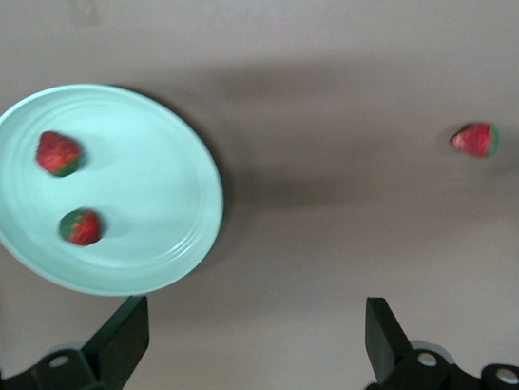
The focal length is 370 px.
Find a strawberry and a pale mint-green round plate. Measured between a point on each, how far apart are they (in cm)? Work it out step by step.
Strawberry: at (57, 156), depth ≈ 29.0 cm
Pale mint-green round plate: at (148, 176), depth ≈ 32.8 cm
Difference in the image plane ≈ 6.1 cm
Depth difference = 32.8 - 29.0 = 3.8 cm
Total distance = √(difference in the image plane² + depth difference²) = √(6.1² + 3.8²) = 7.2 cm
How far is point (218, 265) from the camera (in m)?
0.372
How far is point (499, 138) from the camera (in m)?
0.343
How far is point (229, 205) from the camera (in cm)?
35.0
